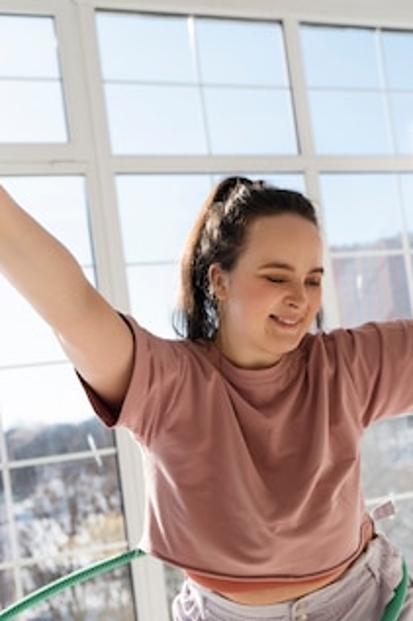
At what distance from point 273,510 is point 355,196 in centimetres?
313

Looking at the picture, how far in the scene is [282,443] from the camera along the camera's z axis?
145 centimetres

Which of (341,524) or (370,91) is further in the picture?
(370,91)

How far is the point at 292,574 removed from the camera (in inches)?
54.0

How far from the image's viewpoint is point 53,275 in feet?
4.29

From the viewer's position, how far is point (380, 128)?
175 inches

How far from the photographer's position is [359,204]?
435 cm

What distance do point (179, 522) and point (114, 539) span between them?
2.44 meters

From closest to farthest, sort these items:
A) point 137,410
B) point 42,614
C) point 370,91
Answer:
point 137,410, point 42,614, point 370,91

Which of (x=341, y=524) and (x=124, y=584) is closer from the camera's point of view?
(x=341, y=524)

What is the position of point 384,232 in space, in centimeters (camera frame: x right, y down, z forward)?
(81, -36, 438)

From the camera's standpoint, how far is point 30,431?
3.70 meters

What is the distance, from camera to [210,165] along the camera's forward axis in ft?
13.5

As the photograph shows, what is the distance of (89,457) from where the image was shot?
12.3 feet

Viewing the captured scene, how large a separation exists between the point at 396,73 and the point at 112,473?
2274mm

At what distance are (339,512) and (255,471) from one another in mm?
145

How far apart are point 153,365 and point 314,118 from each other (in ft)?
10.2

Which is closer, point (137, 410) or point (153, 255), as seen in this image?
point (137, 410)

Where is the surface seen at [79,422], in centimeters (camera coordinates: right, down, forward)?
(-49, 43, 377)

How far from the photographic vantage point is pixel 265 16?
4264 mm

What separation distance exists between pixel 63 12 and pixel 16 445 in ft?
5.59

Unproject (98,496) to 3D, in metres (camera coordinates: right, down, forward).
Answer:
(-0.42, 0.72, 3.75)

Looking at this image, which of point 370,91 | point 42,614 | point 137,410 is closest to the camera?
point 137,410
